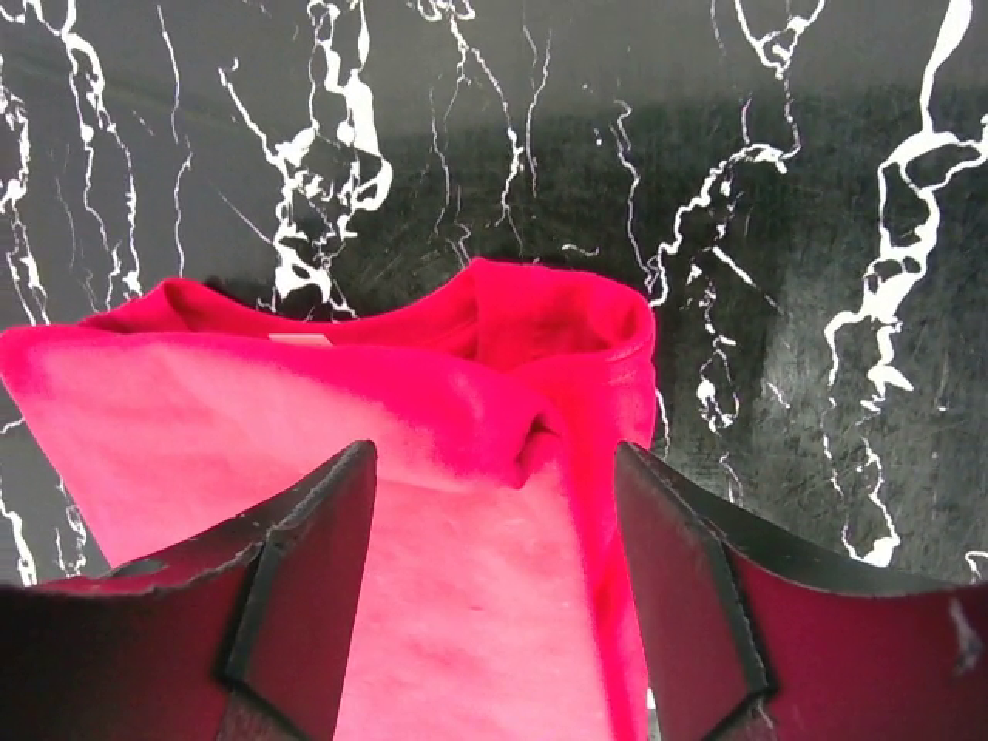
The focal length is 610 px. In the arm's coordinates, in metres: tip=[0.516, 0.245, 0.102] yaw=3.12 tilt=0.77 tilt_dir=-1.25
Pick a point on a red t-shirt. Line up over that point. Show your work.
Red t-shirt: at (496, 392)
Where the gripper would land: (530, 424)
Offset right in the picture ≈ -0.010 m
Offset up in the picture ≈ 0.009 m
Picture right, in the arm's axes = (cos(yaw), sin(yaw)) = (cos(3.12), sin(3.12)) = (-1.000, 0.022)
Picture up, in the arm's axes = (-sin(yaw), cos(yaw)) = (-0.022, -1.000)
Move = offset right * picture right + offset up * picture up = -0.010 * (-1.000, 0.022) + 0.009 * (-0.022, -1.000) = (0.010, -0.009) m
New position = tip + move = (0.516, 0.245) + (0.010, -0.009) = (0.526, 0.236) m
Distance to move = sqrt(0.010^2 + (-0.009)^2) = 0.013 m
Already lined up (within 0.02 m)? 0.013 < 0.02, so yes
